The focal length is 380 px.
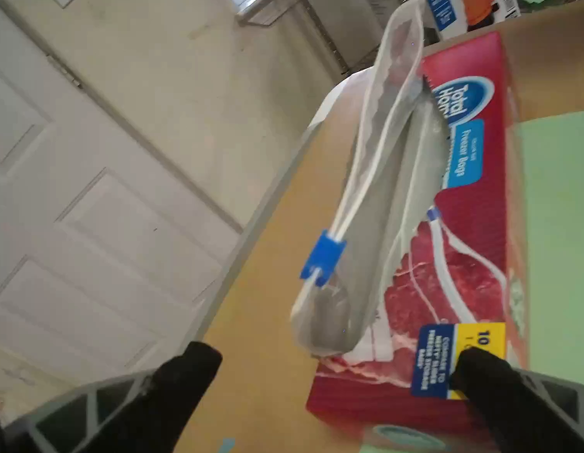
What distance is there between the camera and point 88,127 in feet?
3.263

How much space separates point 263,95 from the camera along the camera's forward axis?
107.1cm

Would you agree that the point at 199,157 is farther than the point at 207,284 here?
No

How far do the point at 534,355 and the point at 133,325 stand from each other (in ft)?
4.375

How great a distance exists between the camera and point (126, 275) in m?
1.205

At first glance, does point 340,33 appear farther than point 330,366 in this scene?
Yes

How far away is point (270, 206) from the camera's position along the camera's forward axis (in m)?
0.400

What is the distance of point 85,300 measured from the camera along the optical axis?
1189 mm

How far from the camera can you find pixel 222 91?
1.035 meters

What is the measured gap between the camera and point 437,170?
0.188m

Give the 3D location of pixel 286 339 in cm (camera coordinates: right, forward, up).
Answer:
(-0.5, 26.6, -8.1)

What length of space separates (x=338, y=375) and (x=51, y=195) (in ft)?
3.705

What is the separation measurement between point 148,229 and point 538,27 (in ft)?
3.571

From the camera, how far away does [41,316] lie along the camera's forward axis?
1153 millimetres

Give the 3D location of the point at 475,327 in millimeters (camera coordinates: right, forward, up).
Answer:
(66, 125, -36)

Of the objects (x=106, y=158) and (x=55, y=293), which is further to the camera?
(x=55, y=293)

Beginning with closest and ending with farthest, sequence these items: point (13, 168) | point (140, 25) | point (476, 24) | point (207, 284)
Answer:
point (476, 24) < point (140, 25) < point (13, 168) < point (207, 284)

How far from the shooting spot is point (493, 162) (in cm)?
17.5

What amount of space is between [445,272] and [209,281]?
122.5cm

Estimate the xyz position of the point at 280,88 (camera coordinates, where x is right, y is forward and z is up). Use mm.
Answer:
(-33, 1078, 389)

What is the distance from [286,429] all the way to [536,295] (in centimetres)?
16.4

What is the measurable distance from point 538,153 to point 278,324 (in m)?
0.225

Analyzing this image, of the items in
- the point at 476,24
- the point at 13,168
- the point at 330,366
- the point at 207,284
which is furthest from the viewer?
the point at 207,284
